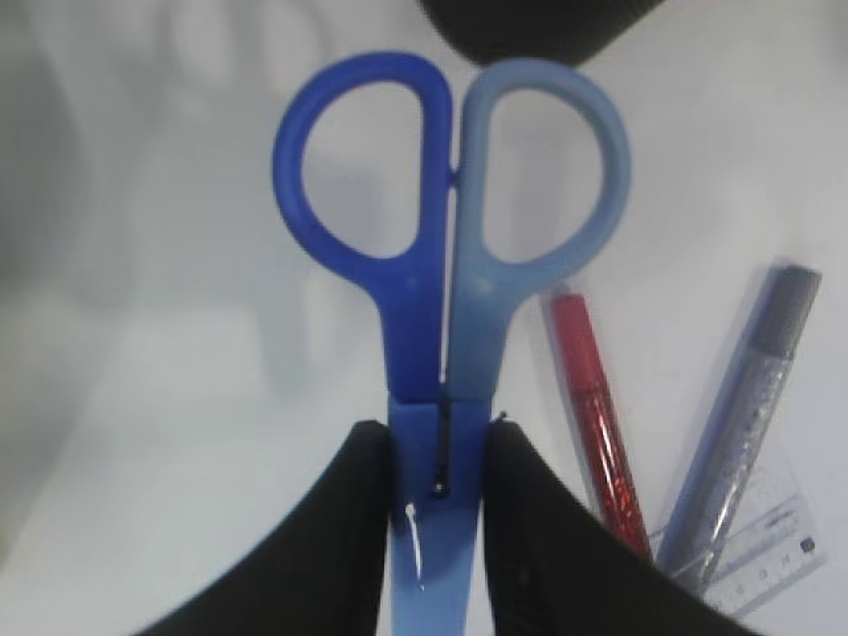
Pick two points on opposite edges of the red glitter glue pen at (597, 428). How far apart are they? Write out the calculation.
Actual span ~ 1.3 cm
Edges: (580, 433), (616, 423)
Span in pixels = sqrt((616 - 580)**2 + (433 - 423)**2) = 37 px
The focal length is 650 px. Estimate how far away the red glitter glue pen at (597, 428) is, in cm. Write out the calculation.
Distance = focal length * actual span / span in pixels = 650 * 1.3 / 37 = 22.8 cm
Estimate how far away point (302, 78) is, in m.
0.215
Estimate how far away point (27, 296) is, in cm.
21.3
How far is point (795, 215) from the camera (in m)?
0.240
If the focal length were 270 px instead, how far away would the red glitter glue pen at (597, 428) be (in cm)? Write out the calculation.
Distance = focal length * actual span / span in pixels = 270 * 1.3 / 37 = 9.5 cm
